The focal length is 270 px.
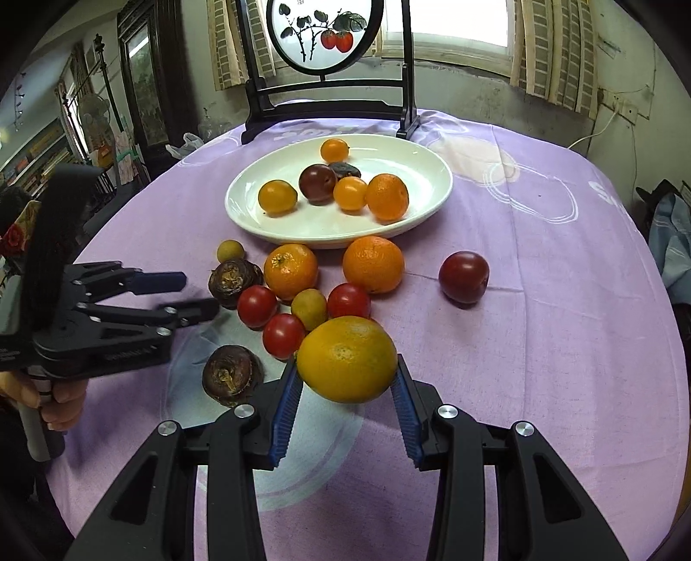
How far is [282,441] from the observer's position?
7.2 cm

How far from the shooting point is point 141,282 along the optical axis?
16.9cm

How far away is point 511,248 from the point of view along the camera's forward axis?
22.4cm

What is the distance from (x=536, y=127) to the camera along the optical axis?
68.5 cm

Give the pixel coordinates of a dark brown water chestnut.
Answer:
[233, 282]

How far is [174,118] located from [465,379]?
1.750m

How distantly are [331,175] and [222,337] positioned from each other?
189mm

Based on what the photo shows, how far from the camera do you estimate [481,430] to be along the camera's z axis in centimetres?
6.4

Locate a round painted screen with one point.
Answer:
(323, 29)

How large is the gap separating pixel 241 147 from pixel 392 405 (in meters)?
0.537

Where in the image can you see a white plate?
(428, 203)

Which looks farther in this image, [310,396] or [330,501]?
[310,396]

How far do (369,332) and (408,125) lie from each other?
0.439 m

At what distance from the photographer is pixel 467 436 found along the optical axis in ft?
0.204

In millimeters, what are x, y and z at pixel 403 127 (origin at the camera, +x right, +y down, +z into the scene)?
(95, -282, 379)

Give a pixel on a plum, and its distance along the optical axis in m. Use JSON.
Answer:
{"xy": [462, 276], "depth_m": 0.175}

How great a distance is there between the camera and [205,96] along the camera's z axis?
1.088 meters

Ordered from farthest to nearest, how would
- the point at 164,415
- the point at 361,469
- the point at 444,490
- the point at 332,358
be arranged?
1. the point at 164,415
2. the point at 361,469
3. the point at 332,358
4. the point at 444,490

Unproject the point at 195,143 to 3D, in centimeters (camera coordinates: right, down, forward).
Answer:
(-71.1, -70.5, 95.6)

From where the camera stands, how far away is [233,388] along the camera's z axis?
145 millimetres

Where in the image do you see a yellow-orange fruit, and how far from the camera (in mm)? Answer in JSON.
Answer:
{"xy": [347, 357], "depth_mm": 98}

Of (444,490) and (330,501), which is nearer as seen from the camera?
(444,490)
